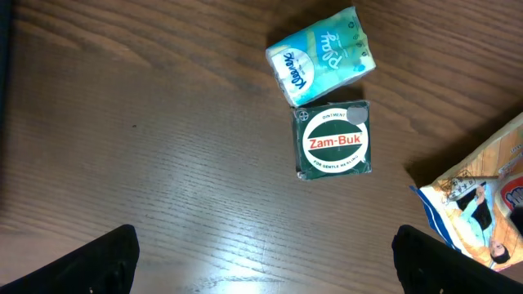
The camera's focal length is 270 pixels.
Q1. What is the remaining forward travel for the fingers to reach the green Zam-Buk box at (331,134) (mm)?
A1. 135 millimetres

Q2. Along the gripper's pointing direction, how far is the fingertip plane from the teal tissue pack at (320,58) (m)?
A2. 0.141 metres

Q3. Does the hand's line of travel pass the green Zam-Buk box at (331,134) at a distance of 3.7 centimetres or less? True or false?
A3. False

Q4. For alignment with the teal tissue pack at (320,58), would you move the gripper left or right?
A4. Right

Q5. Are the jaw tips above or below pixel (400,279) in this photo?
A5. Above

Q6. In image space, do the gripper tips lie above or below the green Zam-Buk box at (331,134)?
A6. Below

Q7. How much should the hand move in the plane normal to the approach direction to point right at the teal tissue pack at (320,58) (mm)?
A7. 44 millimetres right / 44 millimetres up

